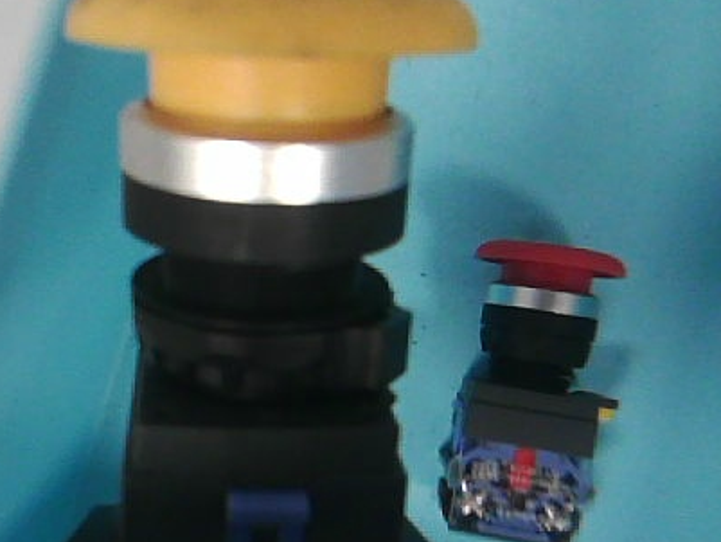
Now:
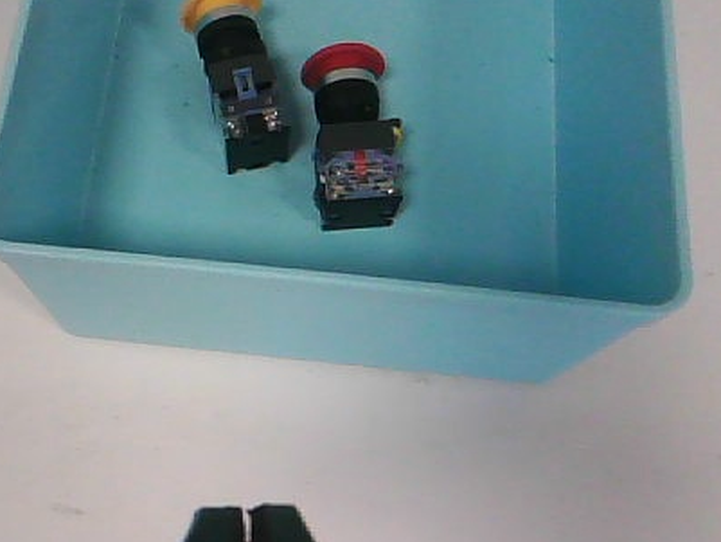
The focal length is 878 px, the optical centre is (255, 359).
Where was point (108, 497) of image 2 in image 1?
out of view
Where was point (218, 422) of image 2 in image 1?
out of view
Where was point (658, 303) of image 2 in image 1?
out of view
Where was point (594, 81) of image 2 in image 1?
out of view
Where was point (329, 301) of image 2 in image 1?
out of view
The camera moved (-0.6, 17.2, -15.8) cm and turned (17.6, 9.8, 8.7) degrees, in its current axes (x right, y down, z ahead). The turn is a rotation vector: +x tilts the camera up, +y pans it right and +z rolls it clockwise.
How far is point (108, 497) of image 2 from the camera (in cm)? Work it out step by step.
Match in image 1: out of view, so can't triangulate
Estimated depth ≈ 36.0 cm
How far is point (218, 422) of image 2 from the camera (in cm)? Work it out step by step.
Match in image 1: out of view, so can't triangulate
Estimated depth ≈ 37.1 cm
